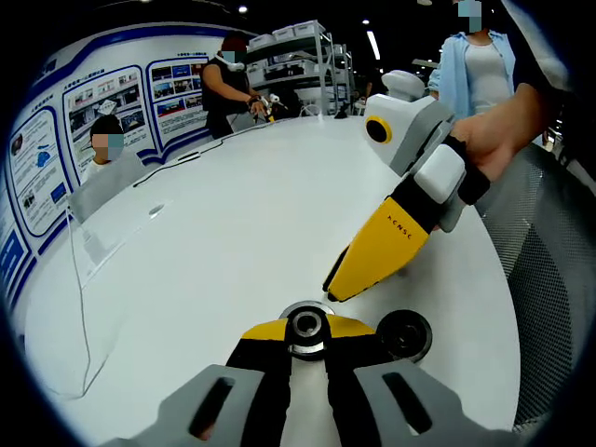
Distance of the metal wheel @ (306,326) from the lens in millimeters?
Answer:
120
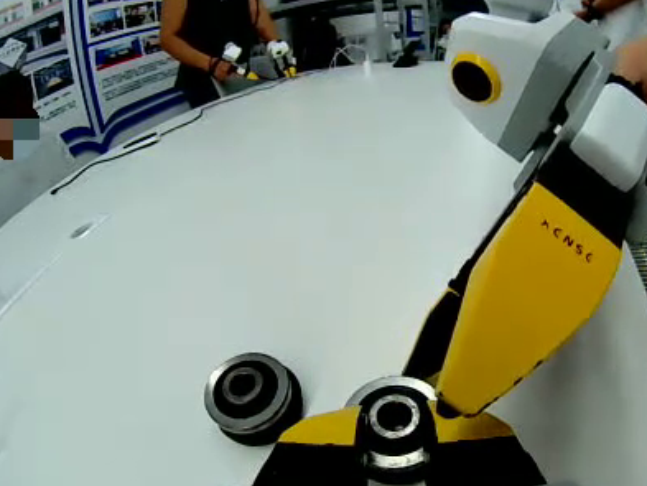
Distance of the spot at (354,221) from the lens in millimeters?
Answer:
281
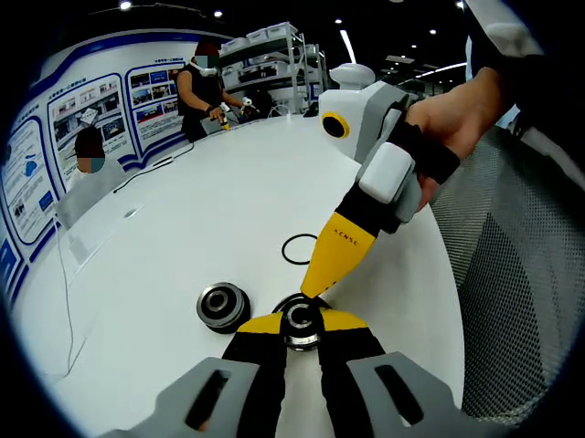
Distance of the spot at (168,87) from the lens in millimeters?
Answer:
1555
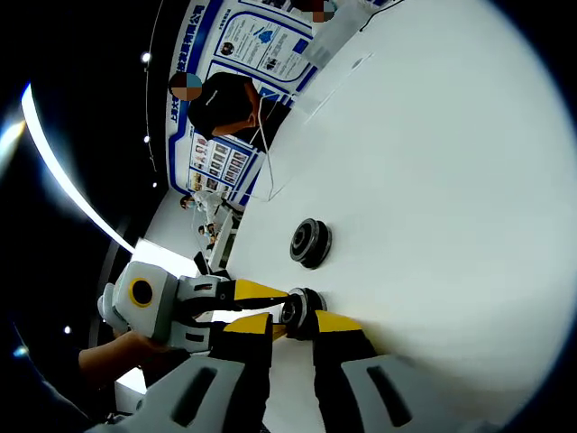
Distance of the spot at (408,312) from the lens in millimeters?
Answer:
74
